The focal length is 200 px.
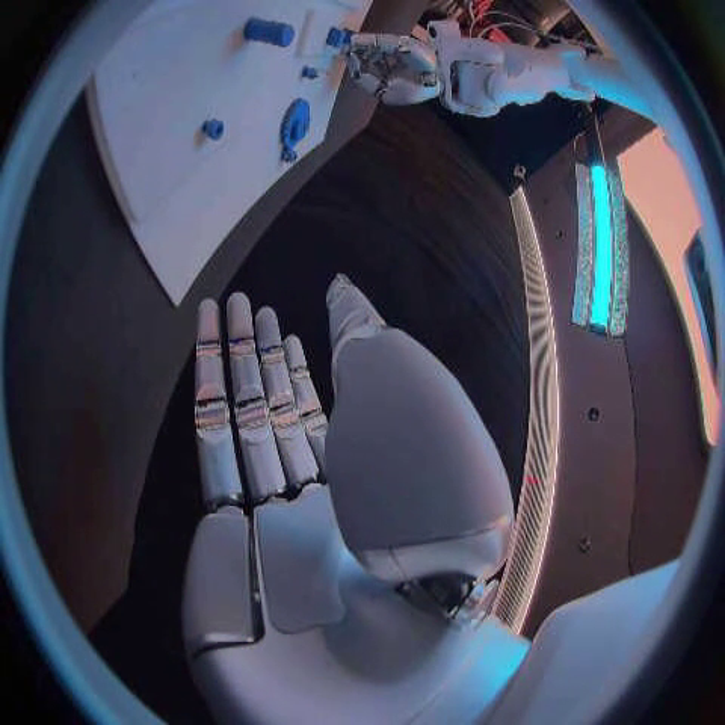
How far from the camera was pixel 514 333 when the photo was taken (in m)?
1.251

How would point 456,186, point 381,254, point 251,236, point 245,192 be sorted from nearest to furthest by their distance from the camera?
point 245,192, point 251,236, point 381,254, point 456,186

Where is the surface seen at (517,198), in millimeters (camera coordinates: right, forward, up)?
(2130, 1871, 1758)

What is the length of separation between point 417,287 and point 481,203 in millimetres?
1406

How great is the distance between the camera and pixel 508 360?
1.153 metres

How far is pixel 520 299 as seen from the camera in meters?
1.403

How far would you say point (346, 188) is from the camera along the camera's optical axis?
915 millimetres

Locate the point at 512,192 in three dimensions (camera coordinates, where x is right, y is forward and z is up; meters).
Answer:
(2.199, 1.991, 1.937)

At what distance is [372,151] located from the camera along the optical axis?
42.15 inches

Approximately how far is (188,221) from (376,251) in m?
0.864

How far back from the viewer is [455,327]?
1.004m

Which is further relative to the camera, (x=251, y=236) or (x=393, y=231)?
(x=393, y=231)

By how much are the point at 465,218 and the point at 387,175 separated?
0.706 metres

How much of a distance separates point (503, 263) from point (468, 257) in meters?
0.548

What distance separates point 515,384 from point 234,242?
5.170 feet

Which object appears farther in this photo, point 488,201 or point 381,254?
point 488,201

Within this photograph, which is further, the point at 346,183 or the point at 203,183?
the point at 346,183

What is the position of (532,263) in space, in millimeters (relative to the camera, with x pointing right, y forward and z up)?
(1732, 1482, 791)

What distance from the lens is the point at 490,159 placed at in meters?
1.846

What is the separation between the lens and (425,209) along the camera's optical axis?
3.683 feet

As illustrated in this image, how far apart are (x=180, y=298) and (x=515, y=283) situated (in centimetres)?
210.1

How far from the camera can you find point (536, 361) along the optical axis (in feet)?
3.986

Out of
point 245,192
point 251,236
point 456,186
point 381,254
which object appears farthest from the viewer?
point 456,186
